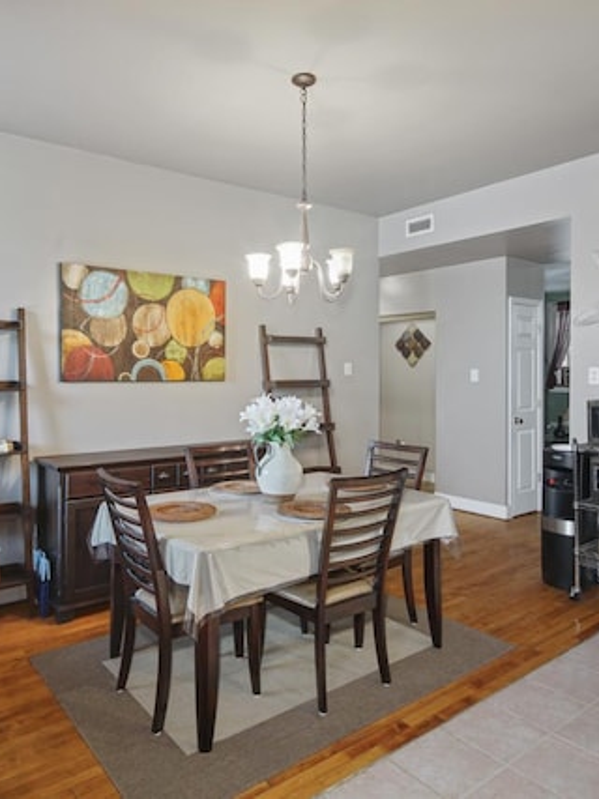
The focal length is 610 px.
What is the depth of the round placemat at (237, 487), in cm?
309.8
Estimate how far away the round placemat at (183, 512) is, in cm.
261.5
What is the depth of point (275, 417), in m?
2.738
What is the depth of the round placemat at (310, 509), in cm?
267.2
